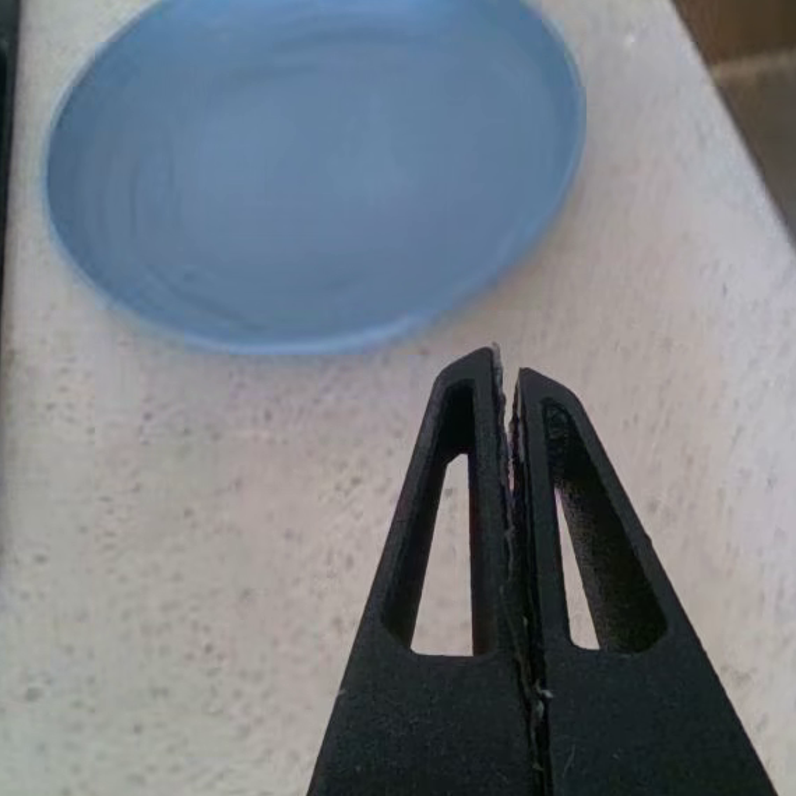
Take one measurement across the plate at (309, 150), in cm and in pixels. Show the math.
Actual size ≈ 19.6 cm
Edges: (46, 150), (581, 150)
Apparent size = 581 − 46 = 535 px
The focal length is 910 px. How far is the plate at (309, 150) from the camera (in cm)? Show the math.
Distance = focal length × actual size / apparent size = 910 × 19.6 / 535 = 33.3 cm
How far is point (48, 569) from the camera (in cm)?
28.4
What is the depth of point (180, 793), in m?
0.249
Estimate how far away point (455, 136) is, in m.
0.351
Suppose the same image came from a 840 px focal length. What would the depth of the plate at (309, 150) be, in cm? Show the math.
Distance = focal length × actual size / apparent size = 840 × 19.6 / 535 = 30.8 cm
